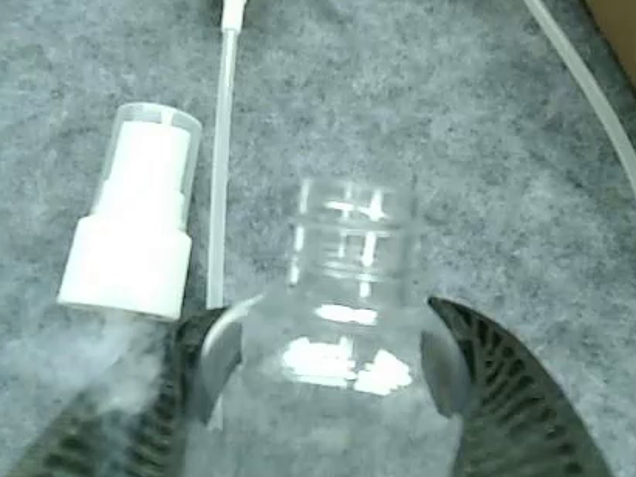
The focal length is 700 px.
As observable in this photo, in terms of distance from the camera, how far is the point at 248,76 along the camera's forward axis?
0.519 feet

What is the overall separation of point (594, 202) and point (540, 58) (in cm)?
3.6

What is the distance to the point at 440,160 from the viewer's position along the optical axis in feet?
0.505

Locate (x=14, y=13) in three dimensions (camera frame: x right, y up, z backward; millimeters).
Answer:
(-70, 52, -161)

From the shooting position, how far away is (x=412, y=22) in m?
0.161

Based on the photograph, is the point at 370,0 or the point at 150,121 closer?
the point at 150,121

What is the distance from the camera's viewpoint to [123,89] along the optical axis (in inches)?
6.20

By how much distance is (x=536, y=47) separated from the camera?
16.0cm

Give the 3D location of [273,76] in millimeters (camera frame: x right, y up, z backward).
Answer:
(-10, 37, -158)

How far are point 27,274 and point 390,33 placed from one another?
0.316ft

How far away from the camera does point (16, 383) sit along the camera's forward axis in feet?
0.475

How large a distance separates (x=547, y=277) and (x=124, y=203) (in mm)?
89

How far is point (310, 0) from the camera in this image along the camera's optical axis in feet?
0.533

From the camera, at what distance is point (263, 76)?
0.158 metres

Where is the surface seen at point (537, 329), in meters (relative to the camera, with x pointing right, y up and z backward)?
(0.046, -0.019, -0.147)

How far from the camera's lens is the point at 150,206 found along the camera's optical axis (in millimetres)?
137

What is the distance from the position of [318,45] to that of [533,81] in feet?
0.166

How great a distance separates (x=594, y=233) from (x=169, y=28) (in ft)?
0.350
